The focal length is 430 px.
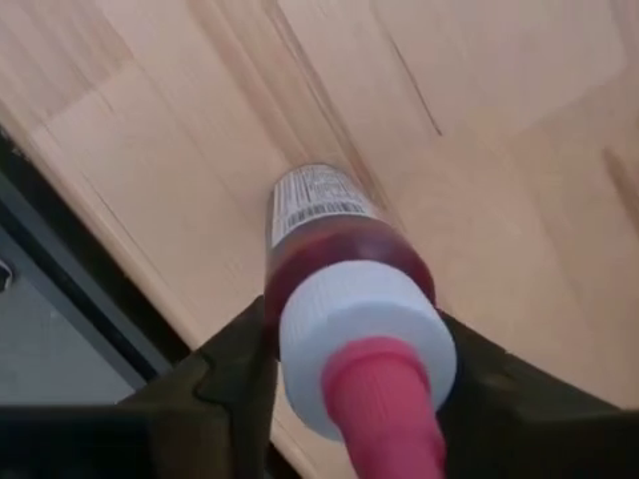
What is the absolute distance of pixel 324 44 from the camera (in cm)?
14.1

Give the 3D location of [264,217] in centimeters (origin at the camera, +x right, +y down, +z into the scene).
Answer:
(-2.0, -0.8, 15.9)

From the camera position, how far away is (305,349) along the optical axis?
0.069m

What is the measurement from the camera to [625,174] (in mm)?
165

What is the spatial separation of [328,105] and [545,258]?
0.345 feet

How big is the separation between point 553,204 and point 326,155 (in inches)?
3.50

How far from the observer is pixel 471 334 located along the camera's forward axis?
76 millimetres

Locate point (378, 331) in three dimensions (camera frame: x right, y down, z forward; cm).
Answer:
(0.9, 1.5, 6.9)

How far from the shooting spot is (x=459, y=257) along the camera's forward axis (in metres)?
0.171

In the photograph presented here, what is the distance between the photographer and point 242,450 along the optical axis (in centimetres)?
6.8

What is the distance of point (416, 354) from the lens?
69mm

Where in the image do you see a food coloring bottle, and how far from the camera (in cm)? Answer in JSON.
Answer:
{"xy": [340, 253], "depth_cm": 8.2}

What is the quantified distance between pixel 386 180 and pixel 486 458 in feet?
0.344

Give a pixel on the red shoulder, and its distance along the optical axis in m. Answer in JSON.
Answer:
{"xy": [277, 304], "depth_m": 0.082}

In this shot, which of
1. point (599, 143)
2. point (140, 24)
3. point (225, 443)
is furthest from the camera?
point (599, 143)

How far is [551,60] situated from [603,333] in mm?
118

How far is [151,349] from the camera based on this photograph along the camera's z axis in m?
0.171

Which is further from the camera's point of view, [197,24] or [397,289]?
[197,24]

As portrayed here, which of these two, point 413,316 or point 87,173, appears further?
point 87,173

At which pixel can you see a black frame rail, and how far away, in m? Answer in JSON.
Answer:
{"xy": [40, 253], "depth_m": 0.156}
